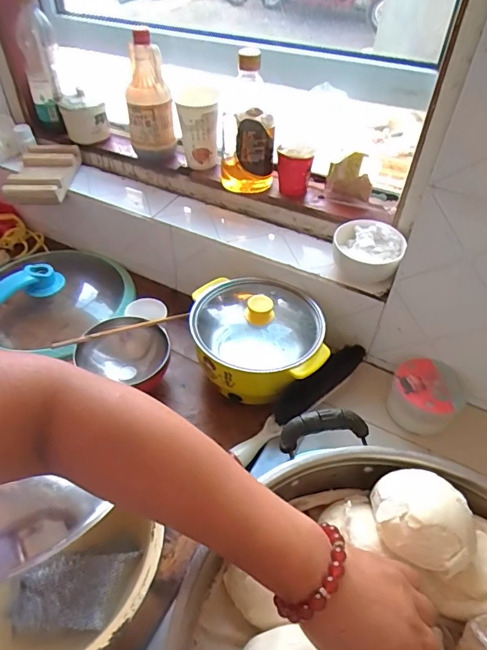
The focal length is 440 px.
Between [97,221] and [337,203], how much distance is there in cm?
47.4

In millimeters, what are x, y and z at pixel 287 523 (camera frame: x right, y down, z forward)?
(28, 127, 282)

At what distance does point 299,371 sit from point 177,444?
13.99 inches

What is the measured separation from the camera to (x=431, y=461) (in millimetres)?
406

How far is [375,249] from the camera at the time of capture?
662mm

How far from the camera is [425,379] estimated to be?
0.64 metres

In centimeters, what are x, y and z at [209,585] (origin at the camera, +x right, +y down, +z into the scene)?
(-3.0, 22.3, 37.3)

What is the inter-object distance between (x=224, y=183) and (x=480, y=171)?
17.42 inches

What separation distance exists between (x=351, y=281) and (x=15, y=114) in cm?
80.7

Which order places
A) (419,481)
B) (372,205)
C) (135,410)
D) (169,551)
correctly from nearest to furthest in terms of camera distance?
1. (135,410)
2. (419,481)
3. (169,551)
4. (372,205)

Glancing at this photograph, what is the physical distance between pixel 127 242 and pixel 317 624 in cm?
76.1

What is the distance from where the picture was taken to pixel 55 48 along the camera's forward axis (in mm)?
850

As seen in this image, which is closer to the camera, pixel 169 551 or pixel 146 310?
pixel 169 551

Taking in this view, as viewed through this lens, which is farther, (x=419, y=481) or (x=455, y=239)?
(x=455, y=239)

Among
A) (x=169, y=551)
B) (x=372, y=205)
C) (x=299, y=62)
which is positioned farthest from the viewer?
(x=372, y=205)

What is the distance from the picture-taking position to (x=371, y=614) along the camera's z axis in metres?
0.28

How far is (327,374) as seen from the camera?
68.7 cm

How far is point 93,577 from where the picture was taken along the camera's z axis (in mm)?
472

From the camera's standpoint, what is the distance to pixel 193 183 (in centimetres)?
82.6

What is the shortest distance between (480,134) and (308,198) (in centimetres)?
34.4

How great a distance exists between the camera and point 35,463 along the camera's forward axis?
0.841 feet

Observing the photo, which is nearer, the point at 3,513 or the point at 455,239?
the point at 3,513

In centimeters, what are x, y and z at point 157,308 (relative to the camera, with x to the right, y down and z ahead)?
(-15.1, -2.9, 77.4)
